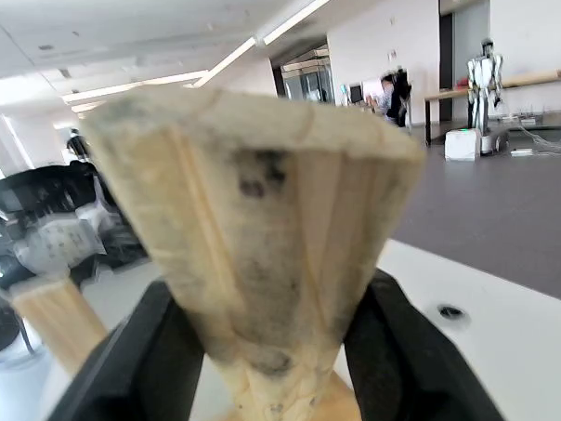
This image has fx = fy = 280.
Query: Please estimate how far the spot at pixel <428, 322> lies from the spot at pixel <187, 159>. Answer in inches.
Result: Roughly 2 in
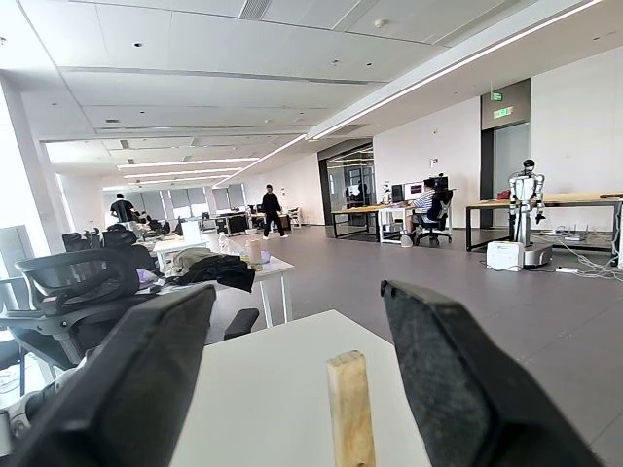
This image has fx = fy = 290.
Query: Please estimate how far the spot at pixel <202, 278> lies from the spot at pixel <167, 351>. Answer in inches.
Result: Roughly 59 in
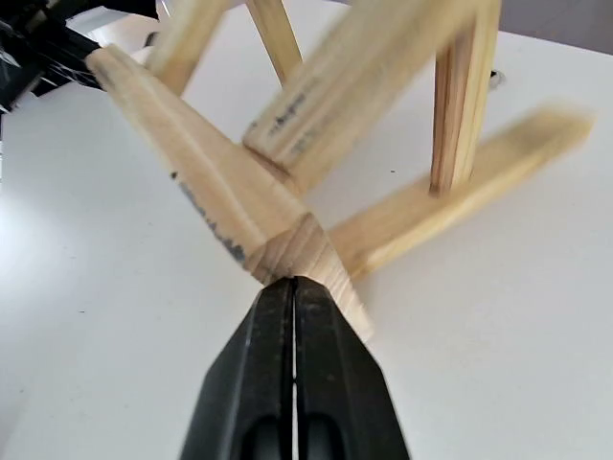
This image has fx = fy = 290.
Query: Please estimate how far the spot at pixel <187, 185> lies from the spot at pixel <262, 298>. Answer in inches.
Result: Roughly 2 in
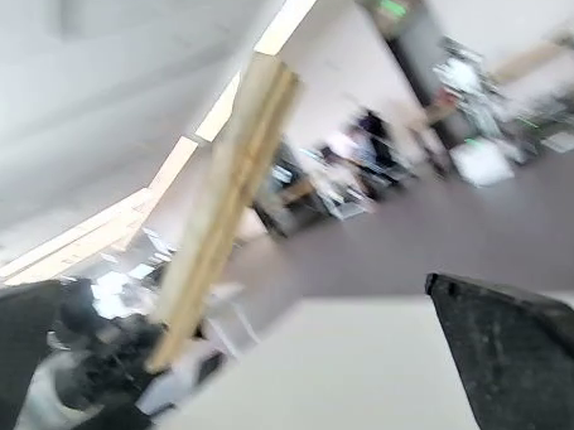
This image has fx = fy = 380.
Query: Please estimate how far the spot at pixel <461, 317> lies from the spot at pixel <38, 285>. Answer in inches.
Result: Roughly 4 in
